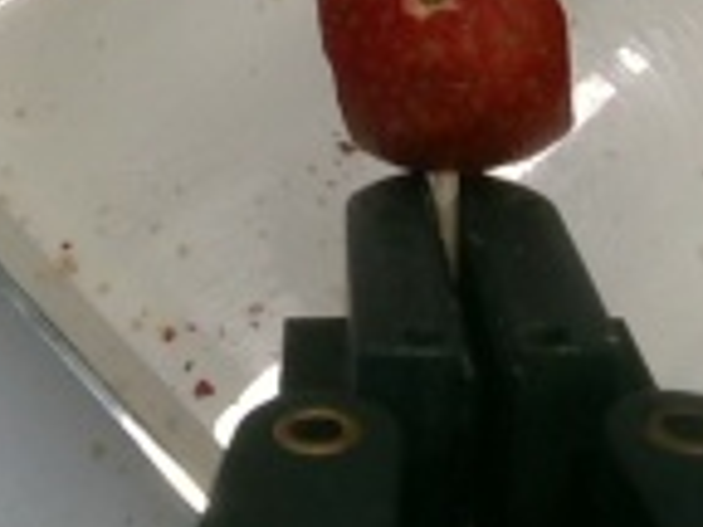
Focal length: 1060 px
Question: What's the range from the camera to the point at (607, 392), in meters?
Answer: 0.072 m

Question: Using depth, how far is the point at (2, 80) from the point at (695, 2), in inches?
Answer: 4.6 in

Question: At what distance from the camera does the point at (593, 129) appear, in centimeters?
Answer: 17.0 cm

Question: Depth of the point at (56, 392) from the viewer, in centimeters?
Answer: 15.0 cm

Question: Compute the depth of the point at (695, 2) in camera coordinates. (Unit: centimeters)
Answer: 18.1 cm

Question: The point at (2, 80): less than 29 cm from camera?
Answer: Yes

